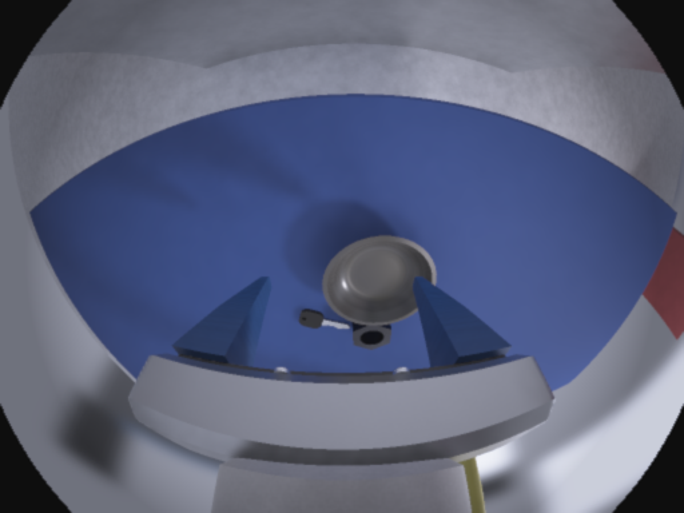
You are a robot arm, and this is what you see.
**Question:** Pixel 283,138 and the bowl at pixel 377,279: which of them is farther from the lens?
**Answer:** bowl at pixel 377,279

**Question:** The key at pixel 318,319 and pixel 222,76: which of them is farther from the lens?
**Answer:** pixel 222,76

**Question:** Pixel 397,286 and the nut at pixel 370,337: which of them is farther from the lens?
**Answer:** nut at pixel 370,337

